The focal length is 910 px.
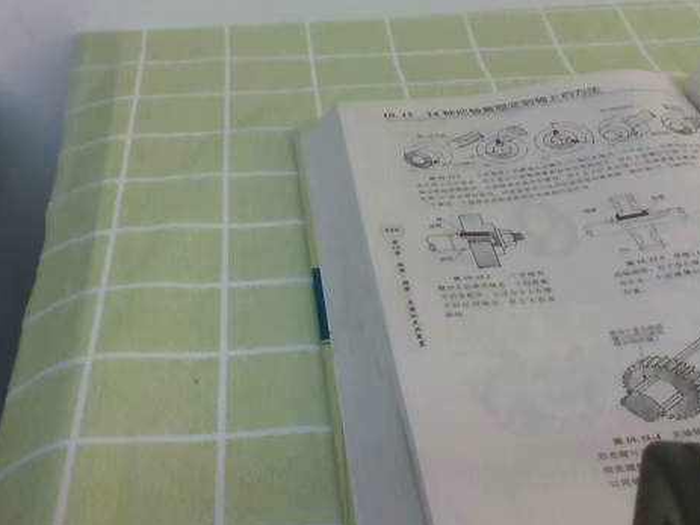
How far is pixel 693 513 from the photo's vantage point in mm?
90

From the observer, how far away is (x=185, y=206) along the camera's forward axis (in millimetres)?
411

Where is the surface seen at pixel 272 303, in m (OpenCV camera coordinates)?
(-0.030, 0.016, 0.359)

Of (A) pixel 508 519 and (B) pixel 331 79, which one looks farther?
(B) pixel 331 79

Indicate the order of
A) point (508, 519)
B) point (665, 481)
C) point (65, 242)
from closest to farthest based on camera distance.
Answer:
point (665, 481)
point (508, 519)
point (65, 242)

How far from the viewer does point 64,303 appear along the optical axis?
0.363 meters

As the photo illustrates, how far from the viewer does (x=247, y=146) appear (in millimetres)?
451

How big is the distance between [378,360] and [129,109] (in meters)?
0.238

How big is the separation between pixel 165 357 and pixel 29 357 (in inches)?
2.17

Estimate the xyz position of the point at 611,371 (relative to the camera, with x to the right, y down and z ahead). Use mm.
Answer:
(86, 36, 299)

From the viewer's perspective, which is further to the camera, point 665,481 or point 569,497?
point 569,497

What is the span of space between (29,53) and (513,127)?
0.997 ft

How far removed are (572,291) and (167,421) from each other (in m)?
0.151

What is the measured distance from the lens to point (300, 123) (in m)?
0.469

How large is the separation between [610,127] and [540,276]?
11.3 centimetres

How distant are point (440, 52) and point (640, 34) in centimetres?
12.5

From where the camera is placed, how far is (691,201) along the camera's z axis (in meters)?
0.367

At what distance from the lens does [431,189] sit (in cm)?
38.9

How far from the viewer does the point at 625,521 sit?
252 millimetres

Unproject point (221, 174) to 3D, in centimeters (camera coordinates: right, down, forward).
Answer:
(-6.1, -4.1, 43.1)

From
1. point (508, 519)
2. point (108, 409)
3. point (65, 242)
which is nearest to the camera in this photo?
point (508, 519)

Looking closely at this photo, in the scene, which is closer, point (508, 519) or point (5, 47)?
point (508, 519)

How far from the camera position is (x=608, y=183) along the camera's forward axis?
0.384 meters
